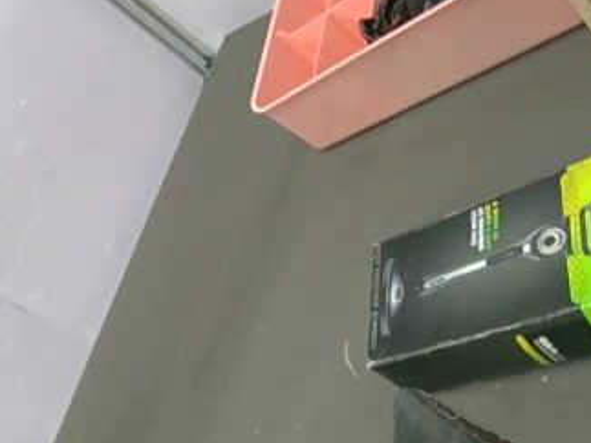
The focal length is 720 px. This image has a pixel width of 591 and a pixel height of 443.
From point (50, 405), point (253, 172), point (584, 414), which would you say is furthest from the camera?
point (50, 405)

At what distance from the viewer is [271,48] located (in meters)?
0.743

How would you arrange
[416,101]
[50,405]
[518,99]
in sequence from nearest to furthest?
1. [518,99]
2. [416,101]
3. [50,405]

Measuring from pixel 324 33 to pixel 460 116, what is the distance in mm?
172

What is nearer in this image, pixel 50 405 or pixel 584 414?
pixel 584 414

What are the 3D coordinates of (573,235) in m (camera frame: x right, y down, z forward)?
(0.151, 0.009, 0.417)

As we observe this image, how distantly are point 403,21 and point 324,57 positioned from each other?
10.0cm

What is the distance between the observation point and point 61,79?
981mm

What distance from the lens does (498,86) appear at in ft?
1.999

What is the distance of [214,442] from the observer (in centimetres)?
61.6

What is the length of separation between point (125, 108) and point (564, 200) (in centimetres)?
74.7

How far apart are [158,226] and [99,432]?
11.17 inches

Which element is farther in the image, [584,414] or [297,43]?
[297,43]

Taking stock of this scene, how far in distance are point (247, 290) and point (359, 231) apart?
5.33 inches

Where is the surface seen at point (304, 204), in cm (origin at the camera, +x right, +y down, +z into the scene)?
(0.7, -1.6, 71.2)

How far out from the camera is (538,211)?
0.442m

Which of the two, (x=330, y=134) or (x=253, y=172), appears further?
(x=253, y=172)

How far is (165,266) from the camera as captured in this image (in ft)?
2.792

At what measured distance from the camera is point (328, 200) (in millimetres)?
687

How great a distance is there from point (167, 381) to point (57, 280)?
0.307 meters

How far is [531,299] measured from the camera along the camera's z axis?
0.411 m

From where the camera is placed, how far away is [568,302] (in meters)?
0.396

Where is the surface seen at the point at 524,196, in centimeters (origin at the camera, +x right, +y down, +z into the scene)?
(13.6, -1.3, 45.6)
